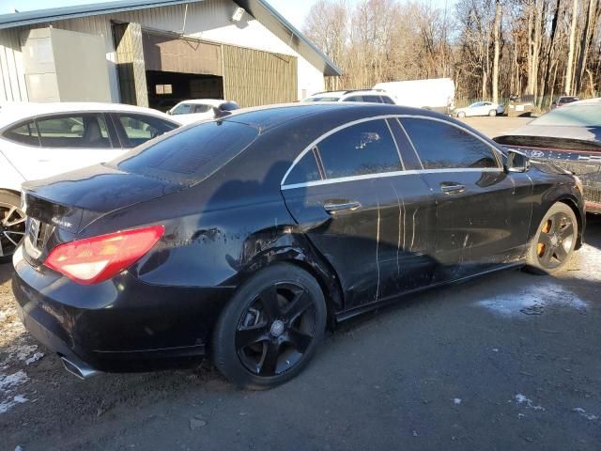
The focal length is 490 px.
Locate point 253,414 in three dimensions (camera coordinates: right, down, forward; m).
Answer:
(-0.26, 1.04, 2.68)

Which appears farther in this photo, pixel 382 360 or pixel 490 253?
pixel 490 253

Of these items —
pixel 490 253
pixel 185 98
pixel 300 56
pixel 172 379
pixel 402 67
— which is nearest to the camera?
pixel 172 379

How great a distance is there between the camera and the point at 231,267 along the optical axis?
2572 millimetres

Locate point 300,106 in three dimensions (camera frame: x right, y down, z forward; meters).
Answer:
(0.00, -0.87, 3.55)

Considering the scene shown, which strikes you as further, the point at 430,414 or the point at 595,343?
the point at 595,343

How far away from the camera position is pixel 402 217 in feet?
11.0

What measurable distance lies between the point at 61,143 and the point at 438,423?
487cm

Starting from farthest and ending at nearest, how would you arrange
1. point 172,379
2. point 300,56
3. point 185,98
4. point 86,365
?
point 185,98, point 300,56, point 172,379, point 86,365

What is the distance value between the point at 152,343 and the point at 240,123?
1.58m

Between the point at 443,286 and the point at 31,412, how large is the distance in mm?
2867

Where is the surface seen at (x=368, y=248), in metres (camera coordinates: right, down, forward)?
(0.45, 0.15, 3.21)

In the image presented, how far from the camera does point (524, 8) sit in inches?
1980

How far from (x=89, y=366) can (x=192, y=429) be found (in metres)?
0.62

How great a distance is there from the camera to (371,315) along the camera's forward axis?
3.78 m

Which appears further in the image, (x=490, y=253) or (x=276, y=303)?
(x=490, y=253)

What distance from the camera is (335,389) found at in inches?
114

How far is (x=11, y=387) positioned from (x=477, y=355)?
2945 millimetres

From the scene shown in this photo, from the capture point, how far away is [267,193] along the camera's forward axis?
2.80m

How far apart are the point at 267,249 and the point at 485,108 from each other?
45.6 metres

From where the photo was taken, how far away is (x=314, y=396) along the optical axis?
2.83 meters

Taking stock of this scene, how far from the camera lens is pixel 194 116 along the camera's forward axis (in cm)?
1222

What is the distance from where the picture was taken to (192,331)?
99.8 inches
